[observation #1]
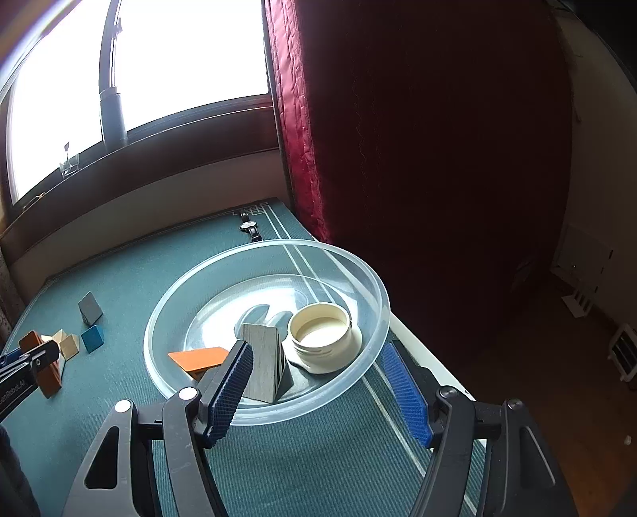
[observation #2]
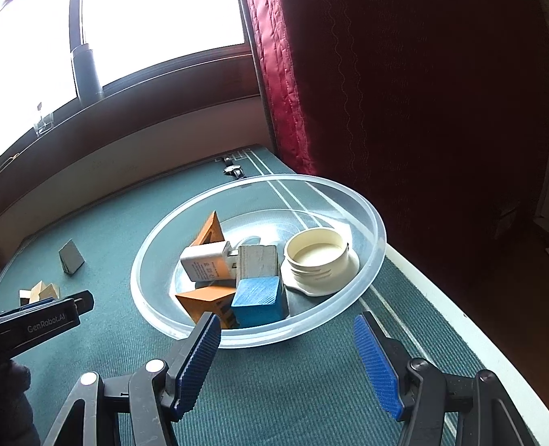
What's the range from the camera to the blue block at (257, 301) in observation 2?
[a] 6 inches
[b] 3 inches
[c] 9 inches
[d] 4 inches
a

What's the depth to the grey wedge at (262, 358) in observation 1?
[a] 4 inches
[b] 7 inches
b

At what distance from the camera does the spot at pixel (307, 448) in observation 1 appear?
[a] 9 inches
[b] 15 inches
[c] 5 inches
c

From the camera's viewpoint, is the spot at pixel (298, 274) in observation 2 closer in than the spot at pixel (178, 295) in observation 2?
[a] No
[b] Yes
a

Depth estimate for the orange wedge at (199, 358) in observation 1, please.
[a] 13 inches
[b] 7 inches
b

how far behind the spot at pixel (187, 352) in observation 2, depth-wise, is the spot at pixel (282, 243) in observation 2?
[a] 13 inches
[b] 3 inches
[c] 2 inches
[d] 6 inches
d

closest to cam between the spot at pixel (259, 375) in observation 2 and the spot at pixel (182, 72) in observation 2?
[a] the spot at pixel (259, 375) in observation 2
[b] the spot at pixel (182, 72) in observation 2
a

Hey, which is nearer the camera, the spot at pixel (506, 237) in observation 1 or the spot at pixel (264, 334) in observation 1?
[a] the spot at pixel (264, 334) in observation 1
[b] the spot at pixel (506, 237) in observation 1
a

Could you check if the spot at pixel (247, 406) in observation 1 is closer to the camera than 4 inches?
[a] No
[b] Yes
a

